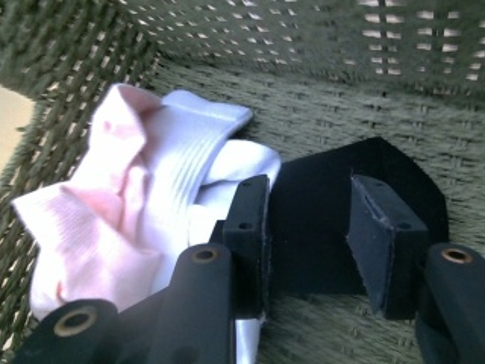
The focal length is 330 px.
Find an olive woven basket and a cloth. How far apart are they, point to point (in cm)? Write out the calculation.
Olive woven basket: at (463, 79), depth: about 17.0 cm
Cloth: at (112, 222), depth: about 17.4 cm
Gap across the image: about 19.8 cm
Depth gap = 17.4 - 17.0 = 0.4 cm
Total distance = sqrt(gap across the image^2 + depth gap^2) = sqrt(19.8^2 + 0.4^2) = 19.8 cm
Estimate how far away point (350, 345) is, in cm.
16.4
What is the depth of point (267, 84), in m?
0.227
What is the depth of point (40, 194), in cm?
15.2
